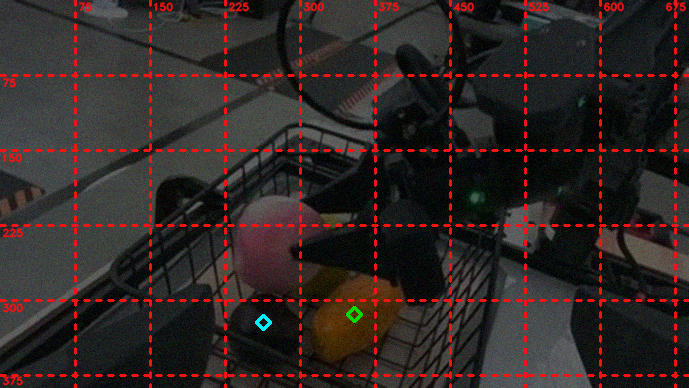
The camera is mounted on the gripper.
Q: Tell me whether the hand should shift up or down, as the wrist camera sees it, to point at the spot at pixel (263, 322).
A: I'd say down.
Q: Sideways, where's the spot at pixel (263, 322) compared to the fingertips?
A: 7.6 cm to the left or so.
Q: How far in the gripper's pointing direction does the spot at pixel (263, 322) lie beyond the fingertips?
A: Something like 24.0 cm.
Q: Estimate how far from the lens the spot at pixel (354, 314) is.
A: About 41.7 cm from the camera.
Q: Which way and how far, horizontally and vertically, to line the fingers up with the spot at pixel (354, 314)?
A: Adjust 0.8 cm to the left and 16.0 cm down.
